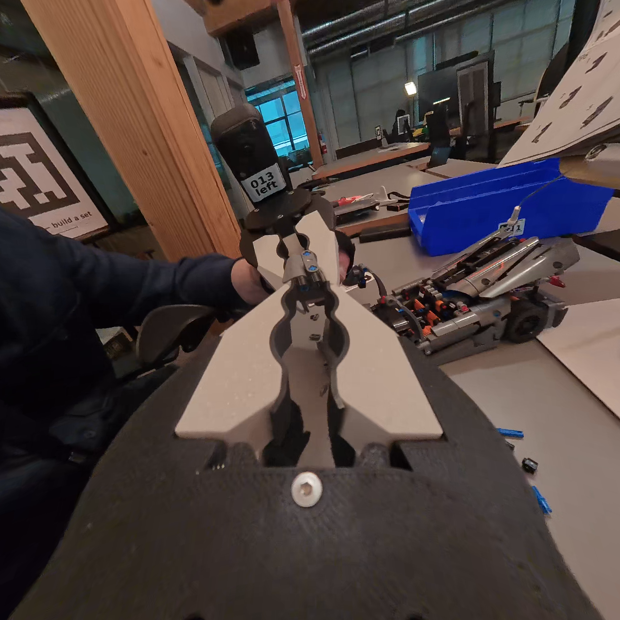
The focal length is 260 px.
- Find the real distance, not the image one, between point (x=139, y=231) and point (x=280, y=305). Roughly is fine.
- 3.38 m
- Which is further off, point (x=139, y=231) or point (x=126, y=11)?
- Point (x=139, y=231)
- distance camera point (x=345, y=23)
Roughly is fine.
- 4.43 m
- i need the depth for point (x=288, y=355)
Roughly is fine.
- 0.38 m
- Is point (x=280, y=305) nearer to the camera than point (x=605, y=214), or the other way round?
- Point (x=280, y=305)
